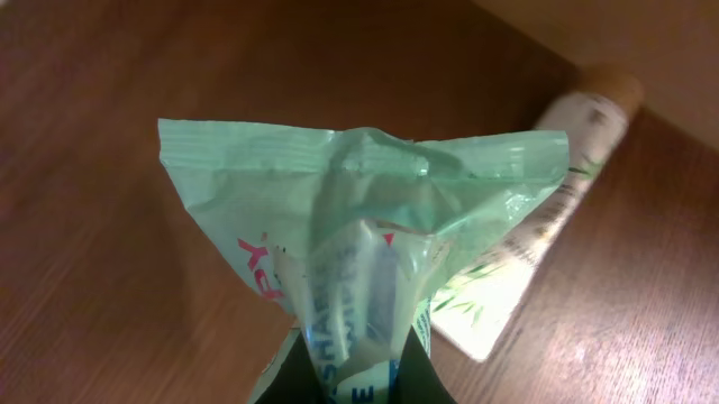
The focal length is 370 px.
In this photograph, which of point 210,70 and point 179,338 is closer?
point 179,338

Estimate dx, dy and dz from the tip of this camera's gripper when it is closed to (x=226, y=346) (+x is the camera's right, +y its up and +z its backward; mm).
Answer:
(-82, -57, -133)

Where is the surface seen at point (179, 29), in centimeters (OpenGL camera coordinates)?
(-13.3, 12.9, -27.3)

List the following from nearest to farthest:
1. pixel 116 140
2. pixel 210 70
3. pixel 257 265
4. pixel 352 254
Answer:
pixel 352 254 < pixel 257 265 < pixel 116 140 < pixel 210 70

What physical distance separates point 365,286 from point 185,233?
20.5 cm

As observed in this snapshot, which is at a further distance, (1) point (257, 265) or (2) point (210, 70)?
(2) point (210, 70)

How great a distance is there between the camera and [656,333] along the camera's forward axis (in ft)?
0.877

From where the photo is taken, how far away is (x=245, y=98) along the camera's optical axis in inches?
10.52

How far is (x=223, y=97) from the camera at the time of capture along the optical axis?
26.5cm

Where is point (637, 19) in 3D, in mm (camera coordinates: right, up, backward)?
(202, 130, -260)

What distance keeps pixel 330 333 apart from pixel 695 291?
0.344 metres

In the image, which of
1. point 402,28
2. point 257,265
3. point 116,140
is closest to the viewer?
point 257,265

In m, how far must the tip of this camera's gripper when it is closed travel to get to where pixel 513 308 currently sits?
0.179

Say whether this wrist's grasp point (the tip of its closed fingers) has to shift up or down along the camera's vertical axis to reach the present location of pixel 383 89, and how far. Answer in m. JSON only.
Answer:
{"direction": "up", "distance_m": 0.122}

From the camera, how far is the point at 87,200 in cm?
23.7

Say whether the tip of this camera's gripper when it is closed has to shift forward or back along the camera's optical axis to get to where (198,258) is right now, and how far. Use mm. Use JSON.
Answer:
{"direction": "forward", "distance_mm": 143}

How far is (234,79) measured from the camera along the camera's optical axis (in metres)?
0.270

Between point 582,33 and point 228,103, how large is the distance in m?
0.282

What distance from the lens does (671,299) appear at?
275 millimetres

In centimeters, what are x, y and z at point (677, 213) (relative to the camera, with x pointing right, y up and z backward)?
(26.2, -1.1, -29.3)

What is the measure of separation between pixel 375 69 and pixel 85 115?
21.1 cm

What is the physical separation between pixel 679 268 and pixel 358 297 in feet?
1.087

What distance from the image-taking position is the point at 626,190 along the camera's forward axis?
0.292 m

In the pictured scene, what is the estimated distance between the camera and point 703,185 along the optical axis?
303mm

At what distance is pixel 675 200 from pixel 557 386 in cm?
18.4

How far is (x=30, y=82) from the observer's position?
0.249 m
